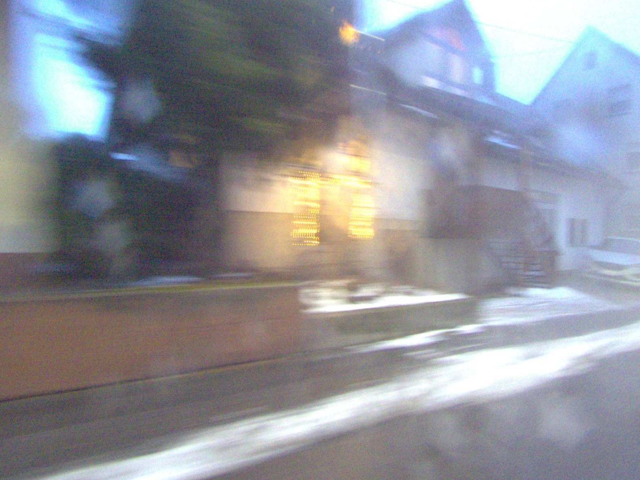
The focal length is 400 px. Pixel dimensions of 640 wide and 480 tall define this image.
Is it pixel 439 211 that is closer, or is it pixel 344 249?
pixel 344 249

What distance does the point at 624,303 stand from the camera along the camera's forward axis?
975 cm

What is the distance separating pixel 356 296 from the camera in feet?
19.5

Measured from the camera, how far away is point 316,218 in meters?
5.27

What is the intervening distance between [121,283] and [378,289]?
380 cm

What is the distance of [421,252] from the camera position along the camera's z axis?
9852 mm

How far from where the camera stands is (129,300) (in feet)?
12.4

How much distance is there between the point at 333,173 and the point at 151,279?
481 centimetres

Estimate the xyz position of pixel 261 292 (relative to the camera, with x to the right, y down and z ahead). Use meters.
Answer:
(-0.69, 0.59, 4.66)

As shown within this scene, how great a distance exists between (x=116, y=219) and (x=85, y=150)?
96 centimetres

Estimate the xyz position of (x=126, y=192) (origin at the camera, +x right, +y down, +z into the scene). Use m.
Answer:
(-2.47, -0.58, 5.03)

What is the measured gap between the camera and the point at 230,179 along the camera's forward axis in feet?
22.4

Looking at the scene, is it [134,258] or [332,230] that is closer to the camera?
[134,258]

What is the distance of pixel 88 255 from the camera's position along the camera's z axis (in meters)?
4.89

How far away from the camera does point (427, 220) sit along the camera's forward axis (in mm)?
9884

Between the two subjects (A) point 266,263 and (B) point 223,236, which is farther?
(A) point 266,263

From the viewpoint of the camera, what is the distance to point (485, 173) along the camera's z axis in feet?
40.3

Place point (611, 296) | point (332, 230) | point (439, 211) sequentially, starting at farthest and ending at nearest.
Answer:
point (611, 296) > point (439, 211) > point (332, 230)

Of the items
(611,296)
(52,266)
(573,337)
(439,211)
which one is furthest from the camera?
(611,296)

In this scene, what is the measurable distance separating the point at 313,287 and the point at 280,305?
112 centimetres

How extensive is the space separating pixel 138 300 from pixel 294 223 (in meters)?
4.13

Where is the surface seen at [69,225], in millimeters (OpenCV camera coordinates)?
(-2815, -154, 4407)

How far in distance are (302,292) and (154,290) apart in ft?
5.84
